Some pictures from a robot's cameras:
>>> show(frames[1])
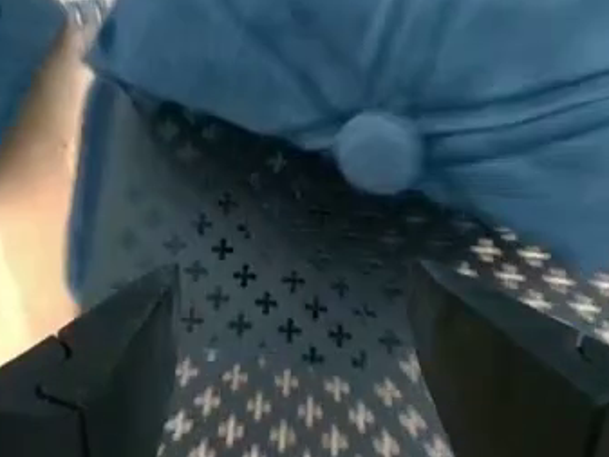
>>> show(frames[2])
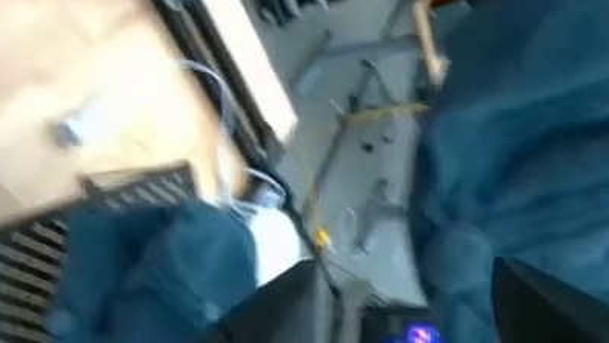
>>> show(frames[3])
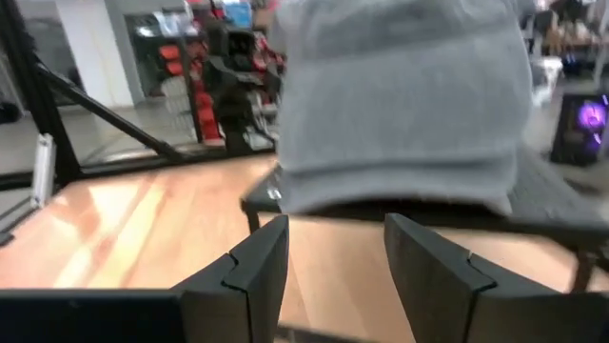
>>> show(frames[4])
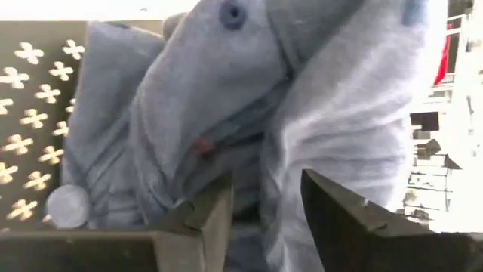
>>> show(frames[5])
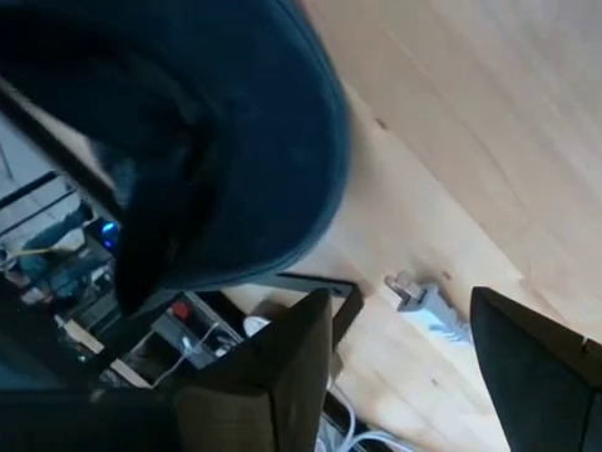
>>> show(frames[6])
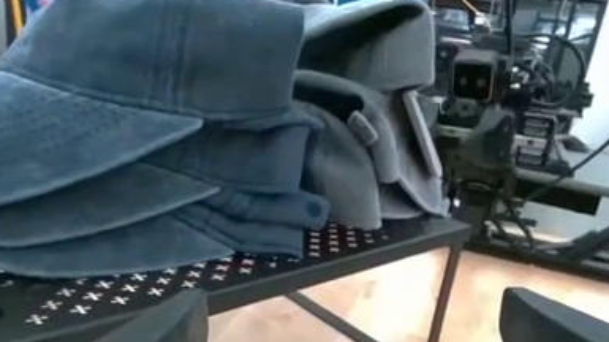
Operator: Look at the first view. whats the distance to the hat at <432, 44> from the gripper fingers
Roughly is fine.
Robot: About 53 mm
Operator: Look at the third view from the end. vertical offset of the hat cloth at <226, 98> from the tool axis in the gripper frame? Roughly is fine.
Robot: Up: 36 mm
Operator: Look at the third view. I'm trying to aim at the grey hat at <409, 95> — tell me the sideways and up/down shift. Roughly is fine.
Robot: Right: 44 mm / up: 38 mm
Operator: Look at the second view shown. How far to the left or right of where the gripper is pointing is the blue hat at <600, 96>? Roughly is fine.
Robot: Right: 49 mm
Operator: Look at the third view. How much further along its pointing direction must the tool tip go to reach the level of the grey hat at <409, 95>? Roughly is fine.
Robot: About 68 mm
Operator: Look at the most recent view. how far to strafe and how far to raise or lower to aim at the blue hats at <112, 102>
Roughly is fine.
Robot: Left: 92 mm / up: 27 mm
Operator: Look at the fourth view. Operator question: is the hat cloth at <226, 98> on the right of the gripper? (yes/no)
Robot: No
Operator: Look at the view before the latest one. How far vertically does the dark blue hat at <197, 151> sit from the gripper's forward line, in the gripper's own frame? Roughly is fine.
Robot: Up: 22 mm
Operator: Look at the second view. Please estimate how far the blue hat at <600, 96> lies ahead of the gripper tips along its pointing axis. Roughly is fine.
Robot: About 26 mm
